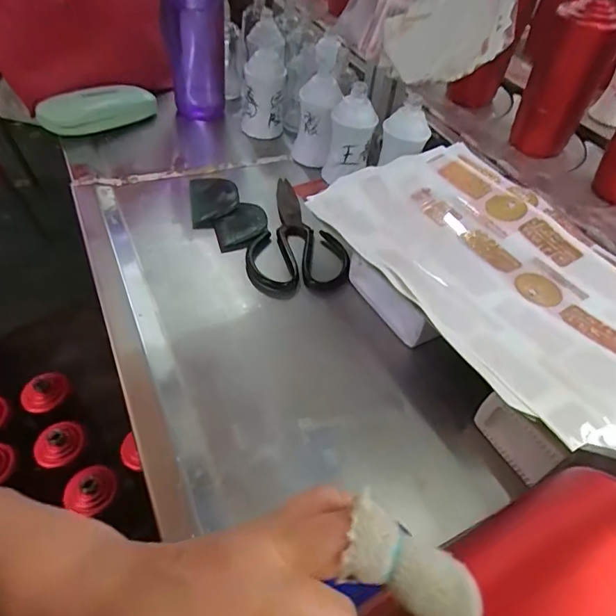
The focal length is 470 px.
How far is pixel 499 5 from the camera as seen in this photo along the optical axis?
1.550 ft

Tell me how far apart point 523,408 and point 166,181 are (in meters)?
0.45

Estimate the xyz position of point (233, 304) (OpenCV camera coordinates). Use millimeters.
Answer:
(-70, -3, 443)

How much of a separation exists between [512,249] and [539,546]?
30.7cm

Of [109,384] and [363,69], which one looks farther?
[109,384]

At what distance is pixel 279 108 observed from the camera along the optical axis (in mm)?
644

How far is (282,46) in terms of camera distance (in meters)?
0.68

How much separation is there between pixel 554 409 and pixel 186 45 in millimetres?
651

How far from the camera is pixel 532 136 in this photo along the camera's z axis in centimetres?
62.6

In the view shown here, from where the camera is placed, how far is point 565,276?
43.3 cm

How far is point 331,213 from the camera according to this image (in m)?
0.45

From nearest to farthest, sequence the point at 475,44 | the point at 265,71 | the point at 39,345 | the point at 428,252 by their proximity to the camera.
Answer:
the point at 428,252, the point at 475,44, the point at 265,71, the point at 39,345

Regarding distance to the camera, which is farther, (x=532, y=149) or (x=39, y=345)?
(x=39, y=345)

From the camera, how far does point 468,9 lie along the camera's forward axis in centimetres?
44.9

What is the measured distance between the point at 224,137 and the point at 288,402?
0.42m

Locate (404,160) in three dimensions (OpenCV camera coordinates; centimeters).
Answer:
(10.6, -16.3, 51.9)

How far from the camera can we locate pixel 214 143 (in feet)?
2.22

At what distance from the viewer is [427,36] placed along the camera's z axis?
1.548ft

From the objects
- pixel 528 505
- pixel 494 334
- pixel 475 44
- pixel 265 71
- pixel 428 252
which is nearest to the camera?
pixel 528 505

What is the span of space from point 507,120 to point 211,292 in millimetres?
552

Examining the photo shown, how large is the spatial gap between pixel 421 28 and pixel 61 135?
0.43m

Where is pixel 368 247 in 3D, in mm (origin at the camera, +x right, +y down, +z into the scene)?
(55, -55, 426)
